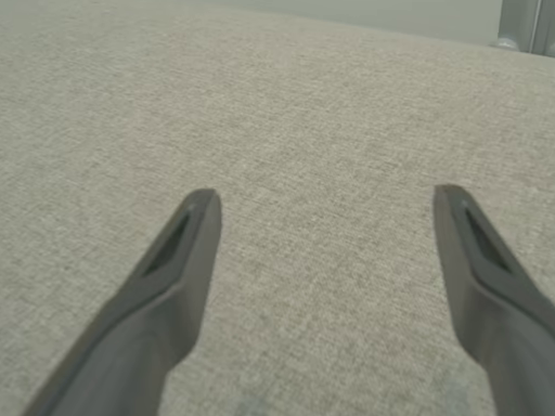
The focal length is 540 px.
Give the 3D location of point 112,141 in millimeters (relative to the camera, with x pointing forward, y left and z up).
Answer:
(237, 72, 29)

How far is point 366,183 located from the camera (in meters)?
0.195

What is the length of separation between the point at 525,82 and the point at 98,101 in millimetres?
213

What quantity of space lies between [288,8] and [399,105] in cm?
52.6

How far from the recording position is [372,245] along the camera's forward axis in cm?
17.1

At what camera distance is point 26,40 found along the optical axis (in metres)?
0.348

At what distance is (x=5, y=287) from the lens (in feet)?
0.585

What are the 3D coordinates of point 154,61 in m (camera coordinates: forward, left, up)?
(0.302, 0.070, 0.084)

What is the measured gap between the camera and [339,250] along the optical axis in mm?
172

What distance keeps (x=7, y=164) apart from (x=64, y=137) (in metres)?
0.026

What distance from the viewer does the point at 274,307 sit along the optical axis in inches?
6.22

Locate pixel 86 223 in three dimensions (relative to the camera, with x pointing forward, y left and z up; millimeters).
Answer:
(196, 68, -5)

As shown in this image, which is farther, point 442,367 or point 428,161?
point 428,161

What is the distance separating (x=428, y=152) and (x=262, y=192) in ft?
0.221

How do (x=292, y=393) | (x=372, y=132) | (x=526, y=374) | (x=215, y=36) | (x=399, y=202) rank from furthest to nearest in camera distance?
1. (x=215, y=36)
2. (x=372, y=132)
3. (x=399, y=202)
4. (x=292, y=393)
5. (x=526, y=374)

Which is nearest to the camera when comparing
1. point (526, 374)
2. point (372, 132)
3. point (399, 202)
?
point (526, 374)

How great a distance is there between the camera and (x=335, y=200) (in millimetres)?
189

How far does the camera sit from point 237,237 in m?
0.181

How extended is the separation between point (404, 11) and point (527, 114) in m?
0.446

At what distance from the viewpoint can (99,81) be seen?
0.937 feet

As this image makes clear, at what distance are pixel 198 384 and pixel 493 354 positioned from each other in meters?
0.086

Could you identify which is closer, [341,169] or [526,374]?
[526,374]

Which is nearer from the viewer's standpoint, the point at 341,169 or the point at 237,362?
the point at 237,362
